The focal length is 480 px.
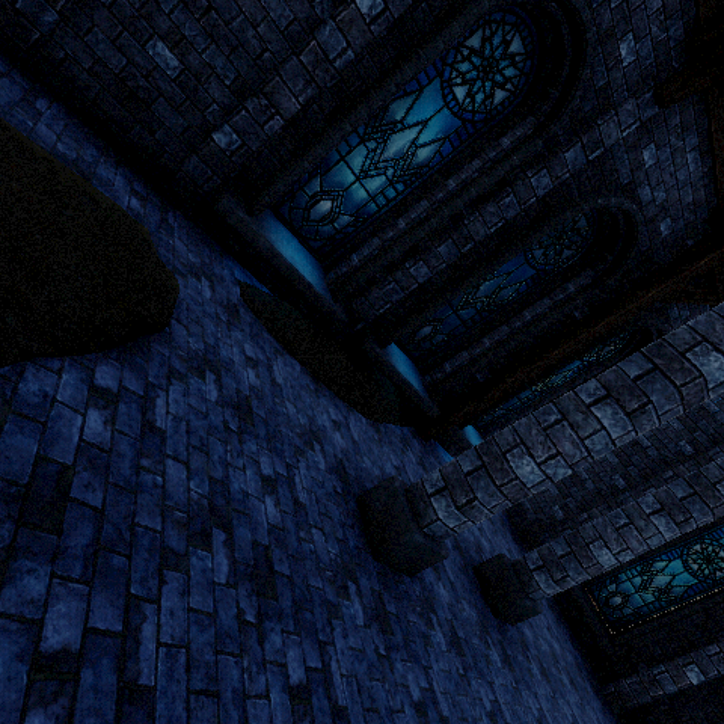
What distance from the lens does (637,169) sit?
710 centimetres

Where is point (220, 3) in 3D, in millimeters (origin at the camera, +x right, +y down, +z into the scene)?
(-1349, -3385, 4564)

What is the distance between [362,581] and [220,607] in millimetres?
1803

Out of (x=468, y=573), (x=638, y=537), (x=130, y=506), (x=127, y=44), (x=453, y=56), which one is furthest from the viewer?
(x=468, y=573)

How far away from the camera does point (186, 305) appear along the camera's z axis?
4.39 m

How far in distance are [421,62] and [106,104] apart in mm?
3267

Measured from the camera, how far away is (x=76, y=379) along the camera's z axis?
2696 mm

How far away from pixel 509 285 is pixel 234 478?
6401 mm

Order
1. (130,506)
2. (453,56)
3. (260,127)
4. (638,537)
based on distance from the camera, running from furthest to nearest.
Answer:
(638,537) > (453,56) > (260,127) > (130,506)

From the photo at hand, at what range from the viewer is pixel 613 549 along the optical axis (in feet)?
20.9

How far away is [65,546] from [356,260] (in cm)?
537

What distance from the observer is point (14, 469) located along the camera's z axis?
2059mm

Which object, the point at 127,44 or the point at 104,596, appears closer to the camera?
the point at 104,596

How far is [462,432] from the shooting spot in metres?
9.77

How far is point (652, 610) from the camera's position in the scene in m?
10.1

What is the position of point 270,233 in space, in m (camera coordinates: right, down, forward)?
(-1.17, -1.62, 6.04)

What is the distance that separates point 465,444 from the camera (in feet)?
32.4

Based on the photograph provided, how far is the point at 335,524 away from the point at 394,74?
182 inches

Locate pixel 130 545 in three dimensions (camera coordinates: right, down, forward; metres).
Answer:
(-1.18, 0.94, 2.35)

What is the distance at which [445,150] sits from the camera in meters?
6.55

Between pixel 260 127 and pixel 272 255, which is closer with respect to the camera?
pixel 260 127

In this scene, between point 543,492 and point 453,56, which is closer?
point 453,56

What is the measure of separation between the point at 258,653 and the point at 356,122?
16.6 ft
